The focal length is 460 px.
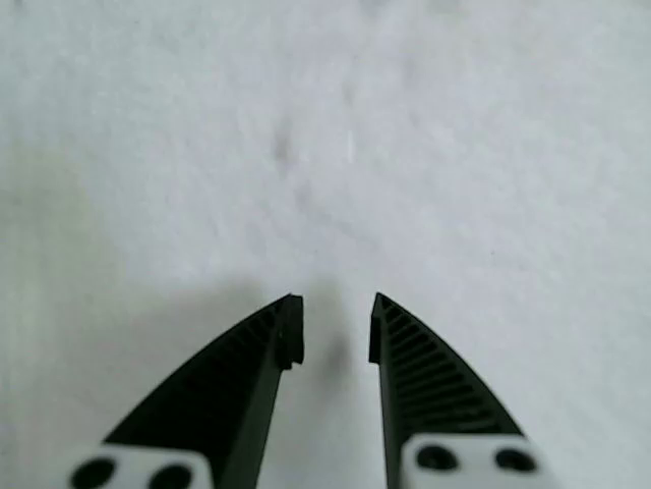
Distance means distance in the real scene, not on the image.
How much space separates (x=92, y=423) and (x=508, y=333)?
129 millimetres

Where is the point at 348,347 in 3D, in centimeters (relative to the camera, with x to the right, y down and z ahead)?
(0.7, 3.1, 13.8)

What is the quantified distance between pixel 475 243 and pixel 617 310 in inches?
1.72

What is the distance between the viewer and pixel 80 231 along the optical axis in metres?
0.151

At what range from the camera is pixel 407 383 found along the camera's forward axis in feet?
0.310

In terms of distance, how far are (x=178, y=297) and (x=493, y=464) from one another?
105mm

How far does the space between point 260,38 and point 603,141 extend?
114 millimetres

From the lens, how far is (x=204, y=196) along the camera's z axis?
5.87 inches

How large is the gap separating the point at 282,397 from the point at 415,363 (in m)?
0.054

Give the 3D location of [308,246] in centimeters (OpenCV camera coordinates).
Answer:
(-0.5, 0.1, 14.4)

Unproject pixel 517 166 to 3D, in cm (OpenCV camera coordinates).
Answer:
(5.9, -2.4, 14.2)

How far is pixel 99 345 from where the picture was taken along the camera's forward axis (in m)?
0.145

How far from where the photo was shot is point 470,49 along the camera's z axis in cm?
14.9

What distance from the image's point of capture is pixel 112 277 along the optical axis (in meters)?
0.148

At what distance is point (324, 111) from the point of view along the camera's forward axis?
15.0 centimetres

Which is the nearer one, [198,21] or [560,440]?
[560,440]

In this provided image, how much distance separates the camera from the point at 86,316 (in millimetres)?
147

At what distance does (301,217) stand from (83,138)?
3.15 inches

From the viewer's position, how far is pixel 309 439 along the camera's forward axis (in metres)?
0.135
